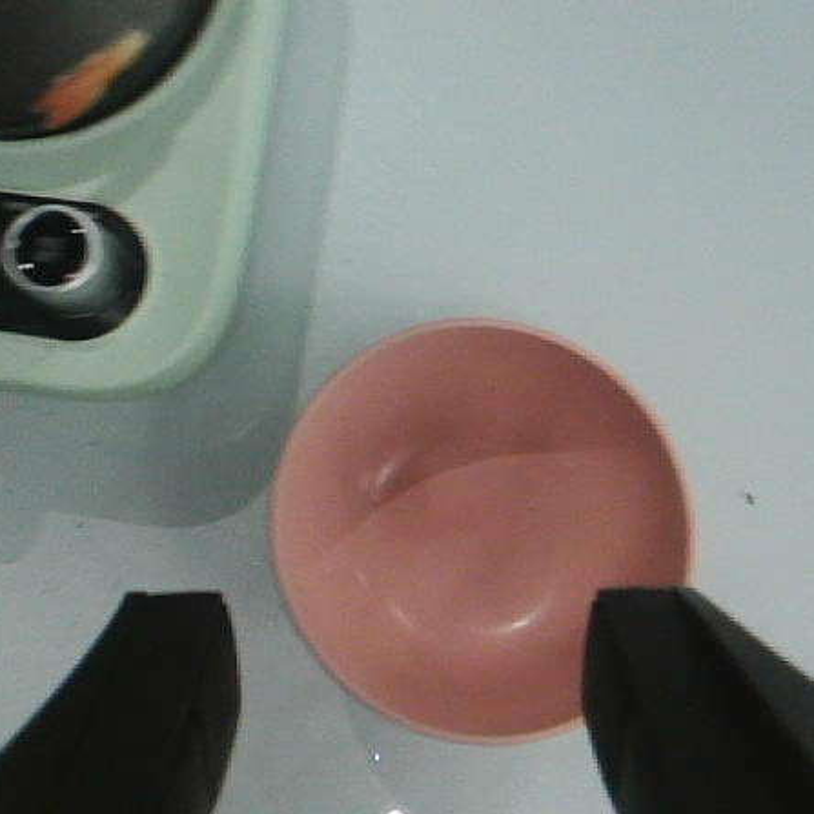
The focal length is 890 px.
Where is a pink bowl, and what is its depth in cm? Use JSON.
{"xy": [478, 529], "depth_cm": 33.4}
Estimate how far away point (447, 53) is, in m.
0.390
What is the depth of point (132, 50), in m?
0.325
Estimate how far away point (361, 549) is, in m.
0.330
